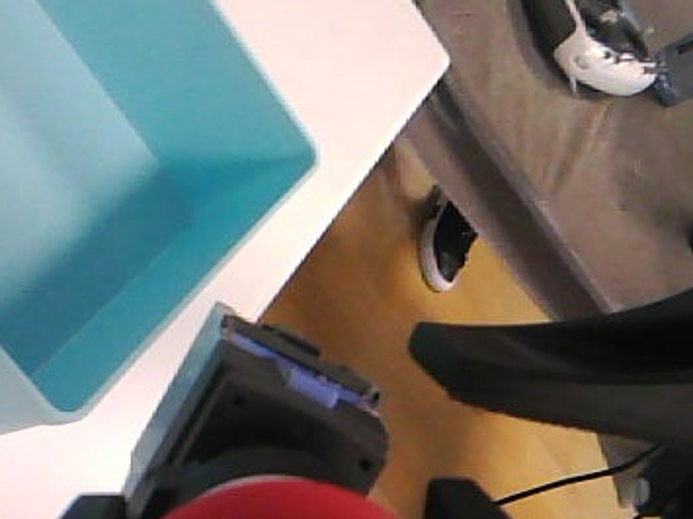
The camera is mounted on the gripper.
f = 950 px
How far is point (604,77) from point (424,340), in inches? Best guess: 37.1 inches.
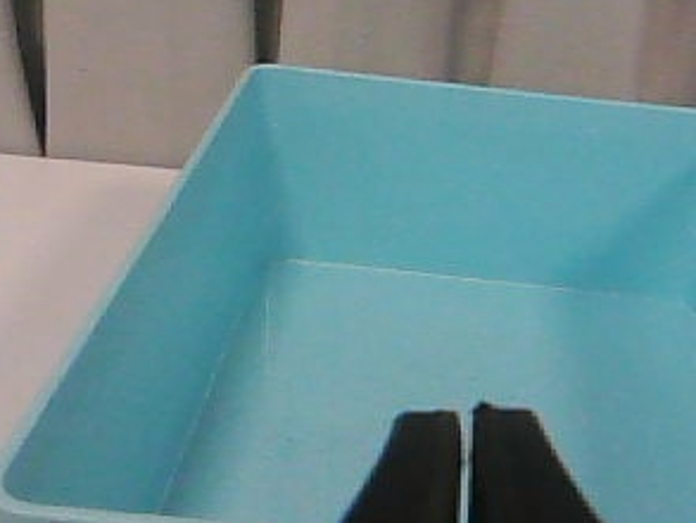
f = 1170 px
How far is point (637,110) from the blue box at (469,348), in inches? Best guess: 5.3 inches.
